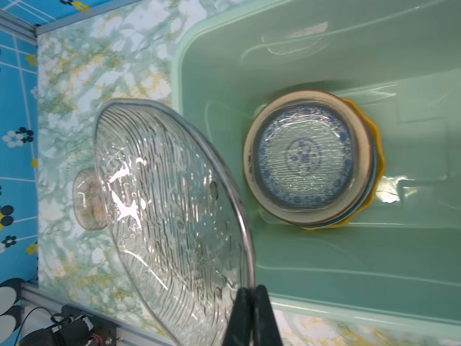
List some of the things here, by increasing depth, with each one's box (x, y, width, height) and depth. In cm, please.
yellow scalloped plate: [304, 98, 82, 132]; 30.6 cm
blue patterned plate: [244, 91, 129, 134]; 31.7 cm

